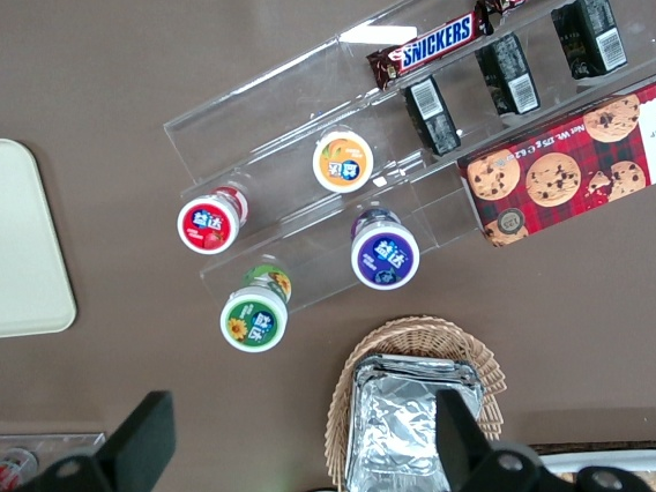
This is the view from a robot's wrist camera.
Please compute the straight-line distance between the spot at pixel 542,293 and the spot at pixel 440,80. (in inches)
Straight line: 12.3 inches.
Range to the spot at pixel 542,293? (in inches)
24.1 inches, roughly.
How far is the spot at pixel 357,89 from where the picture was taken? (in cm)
Its depth is about 53.9 centimetres.
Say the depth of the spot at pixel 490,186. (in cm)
Roughly 41.4 centimetres.
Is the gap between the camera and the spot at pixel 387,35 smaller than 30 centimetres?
No
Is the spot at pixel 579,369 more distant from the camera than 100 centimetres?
No
